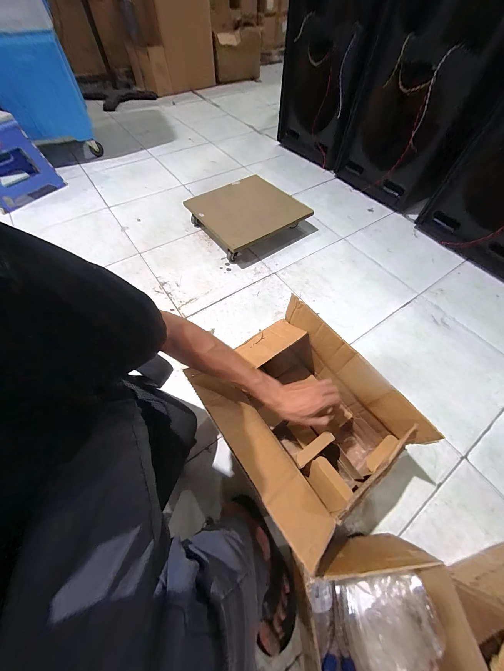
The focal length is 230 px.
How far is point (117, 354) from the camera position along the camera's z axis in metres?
0.27

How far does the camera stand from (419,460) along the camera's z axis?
578 millimetres

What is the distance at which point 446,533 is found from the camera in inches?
19.91

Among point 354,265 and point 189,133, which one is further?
point 189,133

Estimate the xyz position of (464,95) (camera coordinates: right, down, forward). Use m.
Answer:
(0.748, -0.846, 0.801)

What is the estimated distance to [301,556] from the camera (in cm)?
32.2

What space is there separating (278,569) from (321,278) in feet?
2.78

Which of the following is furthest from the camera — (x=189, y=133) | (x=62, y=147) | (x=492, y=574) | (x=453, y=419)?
(x=189, y=133)

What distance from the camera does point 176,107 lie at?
159.4 centimetres

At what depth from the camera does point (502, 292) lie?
0.86 metres

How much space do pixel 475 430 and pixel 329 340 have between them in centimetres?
52.0

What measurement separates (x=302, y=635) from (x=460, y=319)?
3.199 feet

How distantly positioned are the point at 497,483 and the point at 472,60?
4.218 ft

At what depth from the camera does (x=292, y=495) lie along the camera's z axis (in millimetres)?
379

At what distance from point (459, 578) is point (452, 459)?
23.8 cm

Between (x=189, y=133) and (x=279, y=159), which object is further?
(x=189, y=133)

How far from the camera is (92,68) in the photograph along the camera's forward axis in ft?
5.72

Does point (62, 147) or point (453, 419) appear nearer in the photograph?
point (453, 419)

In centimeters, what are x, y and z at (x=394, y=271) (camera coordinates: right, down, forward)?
(58.2, -26.1, 92.4)

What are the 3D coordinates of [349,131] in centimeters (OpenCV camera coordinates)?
(52.0, -109.2, 121.6)

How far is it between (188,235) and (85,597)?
1073 millimetres

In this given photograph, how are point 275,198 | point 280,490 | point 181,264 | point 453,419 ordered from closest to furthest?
1. point 280,490
2. point 453,419
3. point 181,264
4. point 275,198

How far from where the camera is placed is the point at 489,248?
0.88 meters
